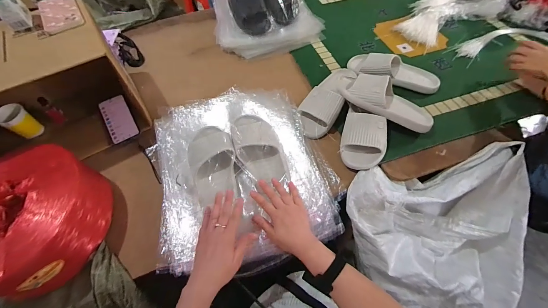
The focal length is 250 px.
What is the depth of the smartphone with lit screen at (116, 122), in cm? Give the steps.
Opposite edges: (109, 99), (127, 139)
True size across the line of sight ≈ 12.5 cm
Apparent size = √((127 − 109)² + (139 − 99)²) = 44 px
Distance from the camera = focal length × true size ÷ apparent size = 250 × 12.5 ÷ 44 = 71.0 cm
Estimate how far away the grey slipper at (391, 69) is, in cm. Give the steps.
Opposite edges: (353, 56), (440, 85)
True size across the line of sight ≈ 28.4 cm
Apparent size = √((440 − 353)² + (85 − 56)²) = 92 px
Distance from the camera = focal length × true size ÷ apparent size = 250 × 28.4 ÷ 92 = 77.2 cm
